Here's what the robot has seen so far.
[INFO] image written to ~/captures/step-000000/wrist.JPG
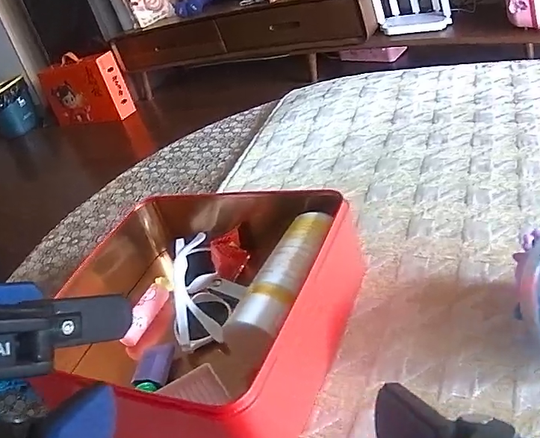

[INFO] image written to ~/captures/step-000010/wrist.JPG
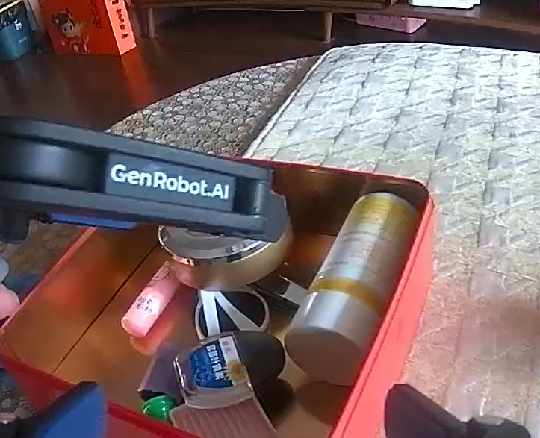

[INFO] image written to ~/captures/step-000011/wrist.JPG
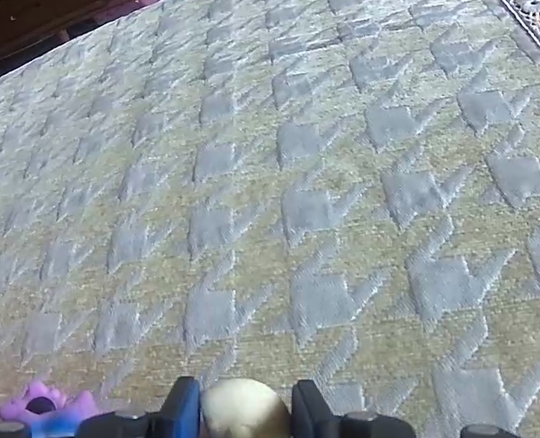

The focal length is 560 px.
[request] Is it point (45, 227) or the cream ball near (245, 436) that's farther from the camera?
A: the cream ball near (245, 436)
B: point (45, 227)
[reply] B
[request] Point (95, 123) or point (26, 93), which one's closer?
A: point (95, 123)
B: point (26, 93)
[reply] A
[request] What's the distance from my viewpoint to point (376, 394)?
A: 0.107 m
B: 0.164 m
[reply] B
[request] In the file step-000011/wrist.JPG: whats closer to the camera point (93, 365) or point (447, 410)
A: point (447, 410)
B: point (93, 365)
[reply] A
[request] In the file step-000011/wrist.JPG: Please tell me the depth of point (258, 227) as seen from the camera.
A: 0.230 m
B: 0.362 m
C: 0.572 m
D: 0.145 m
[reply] A
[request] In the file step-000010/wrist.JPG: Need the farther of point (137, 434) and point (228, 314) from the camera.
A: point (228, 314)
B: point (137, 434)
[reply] A
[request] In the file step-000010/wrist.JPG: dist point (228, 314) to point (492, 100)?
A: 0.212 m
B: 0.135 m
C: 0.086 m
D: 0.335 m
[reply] D
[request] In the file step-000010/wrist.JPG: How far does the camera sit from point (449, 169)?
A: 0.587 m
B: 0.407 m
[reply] B
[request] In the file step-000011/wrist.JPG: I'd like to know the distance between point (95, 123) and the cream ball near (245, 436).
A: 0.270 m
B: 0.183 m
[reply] A
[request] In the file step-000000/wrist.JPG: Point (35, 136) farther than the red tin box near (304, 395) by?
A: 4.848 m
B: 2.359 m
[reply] B
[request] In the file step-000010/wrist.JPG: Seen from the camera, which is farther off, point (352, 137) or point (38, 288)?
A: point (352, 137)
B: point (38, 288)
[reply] A
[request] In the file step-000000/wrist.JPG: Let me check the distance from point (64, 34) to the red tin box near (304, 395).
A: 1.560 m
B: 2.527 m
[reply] B
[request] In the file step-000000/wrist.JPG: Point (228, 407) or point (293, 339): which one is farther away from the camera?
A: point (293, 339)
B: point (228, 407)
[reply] A
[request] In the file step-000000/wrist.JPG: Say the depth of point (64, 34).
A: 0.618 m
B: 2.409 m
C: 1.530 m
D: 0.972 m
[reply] B
